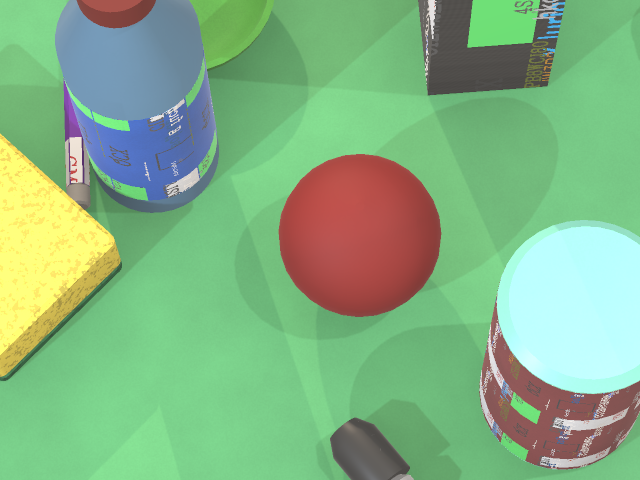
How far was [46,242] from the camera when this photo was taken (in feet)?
2.80

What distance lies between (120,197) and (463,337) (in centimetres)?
15.7

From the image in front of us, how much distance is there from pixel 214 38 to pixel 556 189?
6.47 inches

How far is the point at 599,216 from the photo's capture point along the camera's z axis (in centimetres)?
88.8

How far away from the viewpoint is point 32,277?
2.779ft

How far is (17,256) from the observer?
0.85 m

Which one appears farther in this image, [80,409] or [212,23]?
[212,23]

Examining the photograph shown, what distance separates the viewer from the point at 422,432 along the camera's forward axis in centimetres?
85.7

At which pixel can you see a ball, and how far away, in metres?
(359,235), 0.818 metres

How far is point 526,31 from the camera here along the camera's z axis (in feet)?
2.80

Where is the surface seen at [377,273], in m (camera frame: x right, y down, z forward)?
(0.023, 0.013, 0.822)

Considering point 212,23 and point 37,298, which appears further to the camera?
point 212,23

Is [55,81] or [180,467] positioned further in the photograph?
[55,81]

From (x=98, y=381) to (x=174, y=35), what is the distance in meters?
0.17

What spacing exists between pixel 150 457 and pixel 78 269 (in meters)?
0.08

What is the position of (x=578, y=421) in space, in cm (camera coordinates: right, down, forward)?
(9.7, 6.8, 77.5)

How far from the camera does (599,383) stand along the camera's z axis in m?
0.74

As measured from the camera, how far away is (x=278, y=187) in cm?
89.5
